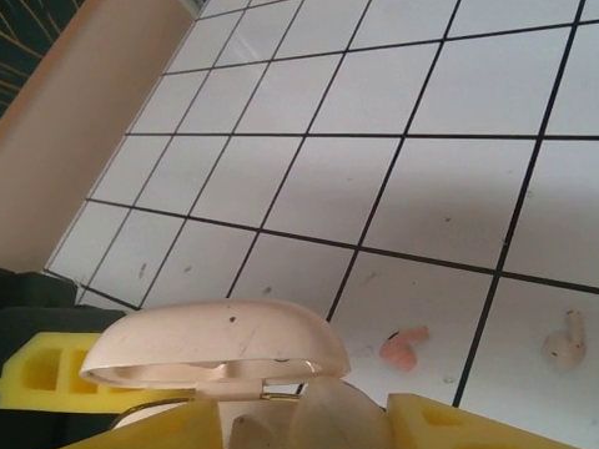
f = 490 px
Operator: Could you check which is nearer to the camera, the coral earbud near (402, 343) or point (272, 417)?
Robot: point (272, 417)
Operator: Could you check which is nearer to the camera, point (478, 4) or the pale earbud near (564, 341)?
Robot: pale earbud near (564, 341)
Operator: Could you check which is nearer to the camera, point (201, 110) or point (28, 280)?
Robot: point (28, 280)
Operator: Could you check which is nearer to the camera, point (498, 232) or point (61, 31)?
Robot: point (498, 232)
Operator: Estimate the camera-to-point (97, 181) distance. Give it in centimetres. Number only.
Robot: 62.6
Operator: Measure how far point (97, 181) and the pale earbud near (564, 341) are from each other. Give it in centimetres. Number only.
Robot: 55.4
